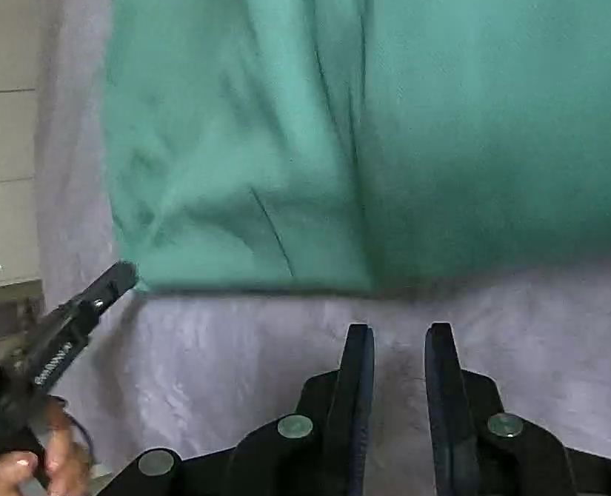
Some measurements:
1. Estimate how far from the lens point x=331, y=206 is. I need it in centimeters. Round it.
The camera sees point x=331, y=206 at a depth of 18 cm.
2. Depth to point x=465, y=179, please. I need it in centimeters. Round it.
From where the picture was taken, point x=465, y=179 is about 13 cm away.
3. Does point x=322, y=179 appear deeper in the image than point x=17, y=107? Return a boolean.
False
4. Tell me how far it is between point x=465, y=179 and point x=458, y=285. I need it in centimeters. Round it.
Taking depth into account, point x=465, y=179 and point x=458, y=285 are 4 cm apart.
